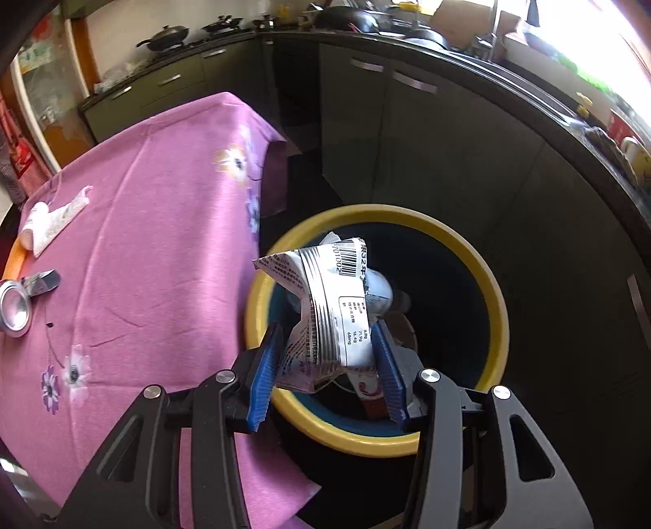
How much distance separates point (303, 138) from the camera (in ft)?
4.53

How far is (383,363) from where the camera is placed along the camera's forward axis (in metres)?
0.09

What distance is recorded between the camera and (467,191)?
0.42 m

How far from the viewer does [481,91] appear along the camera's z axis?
272 millimetres

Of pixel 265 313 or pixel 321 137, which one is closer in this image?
pixel 265 313

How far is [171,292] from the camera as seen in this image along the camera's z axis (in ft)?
0.50

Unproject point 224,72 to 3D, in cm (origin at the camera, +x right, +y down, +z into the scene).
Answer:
(-62.6, -124.7, 113.2)

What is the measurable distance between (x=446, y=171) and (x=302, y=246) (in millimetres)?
397

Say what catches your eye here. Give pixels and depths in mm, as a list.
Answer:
- crumpled white snack wrapper [329,301]: 103 mm
- yellow-rimmed trash bin [484,280]: 207 mm

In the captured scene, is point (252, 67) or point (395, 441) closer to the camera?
point (395, 441)

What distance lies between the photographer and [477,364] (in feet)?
0.60

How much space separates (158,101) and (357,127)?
1.37m

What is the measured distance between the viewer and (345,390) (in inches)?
10.94

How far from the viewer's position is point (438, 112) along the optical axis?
1.279 feet

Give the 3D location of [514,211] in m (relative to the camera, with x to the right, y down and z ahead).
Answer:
(0.330, -0.099, 0.334)

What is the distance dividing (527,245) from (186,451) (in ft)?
1.70

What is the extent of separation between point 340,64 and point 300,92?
1.430ft

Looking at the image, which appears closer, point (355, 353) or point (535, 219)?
point (355, 353)
